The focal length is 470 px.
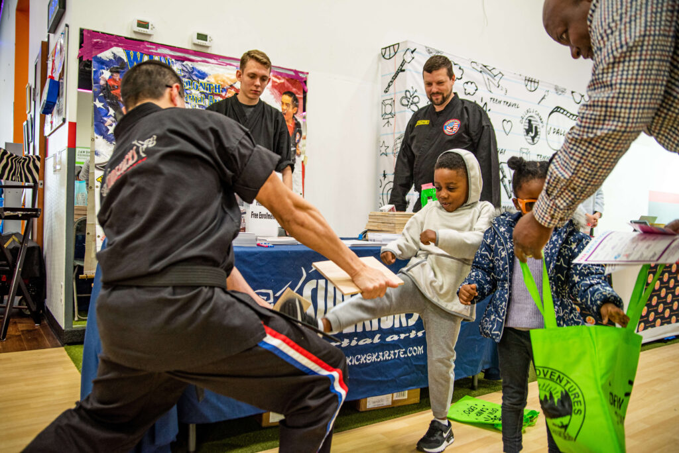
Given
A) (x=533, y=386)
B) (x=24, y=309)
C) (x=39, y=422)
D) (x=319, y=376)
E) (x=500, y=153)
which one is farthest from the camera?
(x=500, y=153)

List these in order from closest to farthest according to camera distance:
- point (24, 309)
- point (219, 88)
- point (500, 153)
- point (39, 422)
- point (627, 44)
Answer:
1. point (627, 44)
2. point (39, 422)
3. point (219, 88)
4. point (24, 309)
5. point (500, 153)

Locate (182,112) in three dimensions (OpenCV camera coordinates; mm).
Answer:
(-418, -305, 1245)

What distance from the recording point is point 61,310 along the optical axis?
3.76 m

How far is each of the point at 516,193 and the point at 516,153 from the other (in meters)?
3.88

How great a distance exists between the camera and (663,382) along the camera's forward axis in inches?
125

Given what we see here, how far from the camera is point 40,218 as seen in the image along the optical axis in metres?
5.43

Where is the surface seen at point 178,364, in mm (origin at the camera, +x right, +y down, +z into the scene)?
(-401, 343, 1159)

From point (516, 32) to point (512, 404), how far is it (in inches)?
212

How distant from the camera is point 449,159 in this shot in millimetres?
2252

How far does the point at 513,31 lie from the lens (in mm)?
5832

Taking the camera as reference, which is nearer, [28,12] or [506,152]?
[506,152]

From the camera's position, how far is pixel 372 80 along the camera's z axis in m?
4.66

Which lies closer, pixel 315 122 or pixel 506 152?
pixel 315 122

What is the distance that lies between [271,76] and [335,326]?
8.68 feet

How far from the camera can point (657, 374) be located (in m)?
3.34

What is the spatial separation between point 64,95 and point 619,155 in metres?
3.72

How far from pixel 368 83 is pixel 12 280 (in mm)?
3631

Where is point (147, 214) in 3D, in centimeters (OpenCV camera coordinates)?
(-46, -3, 112)

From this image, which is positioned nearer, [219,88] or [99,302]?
[99,302]

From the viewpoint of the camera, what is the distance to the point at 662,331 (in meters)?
4.24

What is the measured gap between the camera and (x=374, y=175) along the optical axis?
4719 millimetres

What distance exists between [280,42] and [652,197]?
6125mm
